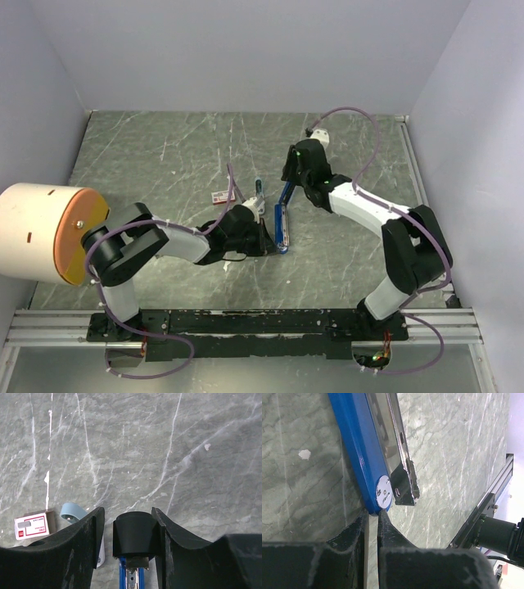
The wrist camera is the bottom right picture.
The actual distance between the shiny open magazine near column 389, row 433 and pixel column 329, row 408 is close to four centimetres.
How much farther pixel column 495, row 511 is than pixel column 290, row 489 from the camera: thirty-five centimetres.
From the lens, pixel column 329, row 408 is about twelve centimetres away.
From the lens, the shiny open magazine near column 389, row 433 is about thirteen centimetres away.
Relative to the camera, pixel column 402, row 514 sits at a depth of twenty centimetres.
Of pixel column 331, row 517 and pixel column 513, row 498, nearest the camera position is pixel column 331, row 517.
